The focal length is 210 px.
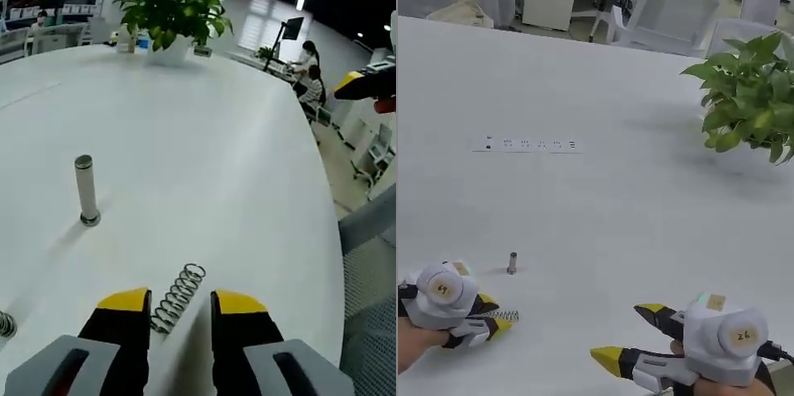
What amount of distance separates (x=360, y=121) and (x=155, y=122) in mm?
4544

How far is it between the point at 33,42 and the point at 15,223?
1706 millimetres

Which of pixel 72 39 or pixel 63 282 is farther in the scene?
pixel 72 39

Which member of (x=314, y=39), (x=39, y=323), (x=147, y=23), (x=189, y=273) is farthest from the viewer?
(x=314, y=39)

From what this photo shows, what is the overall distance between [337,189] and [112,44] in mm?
2487

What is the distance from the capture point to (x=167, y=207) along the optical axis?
0.606 feet

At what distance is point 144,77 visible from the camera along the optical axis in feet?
1.524

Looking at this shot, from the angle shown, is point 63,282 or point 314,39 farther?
point 314,39

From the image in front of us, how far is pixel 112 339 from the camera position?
0.206 feet

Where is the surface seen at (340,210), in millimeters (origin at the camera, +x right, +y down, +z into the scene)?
(1435, 127, 1786)

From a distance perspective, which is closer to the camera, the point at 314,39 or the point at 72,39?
the point at 72,39

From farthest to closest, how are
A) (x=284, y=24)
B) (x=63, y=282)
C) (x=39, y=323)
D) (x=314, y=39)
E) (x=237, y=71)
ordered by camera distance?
(x=314, y=39) > (x=284, y=24) > (x=237, y=71) > (x=63, y=282) > (x=39, y=323)

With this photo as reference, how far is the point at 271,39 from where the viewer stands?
12.650ft

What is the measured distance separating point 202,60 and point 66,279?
1.229 meters

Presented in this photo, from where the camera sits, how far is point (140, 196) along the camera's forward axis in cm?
18.5

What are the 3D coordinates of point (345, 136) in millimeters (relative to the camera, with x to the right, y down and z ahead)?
(3144, -1264, 3569)

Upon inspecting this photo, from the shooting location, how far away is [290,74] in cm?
250.0

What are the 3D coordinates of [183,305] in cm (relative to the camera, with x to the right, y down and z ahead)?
(-0.9, 7.0, 12.6)

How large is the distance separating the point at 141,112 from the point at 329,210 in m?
0.315

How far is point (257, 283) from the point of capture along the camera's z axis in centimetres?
15.2

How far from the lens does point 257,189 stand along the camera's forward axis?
239 millimetres

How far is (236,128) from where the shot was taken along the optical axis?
13.87 inches

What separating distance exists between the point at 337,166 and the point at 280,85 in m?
2.098
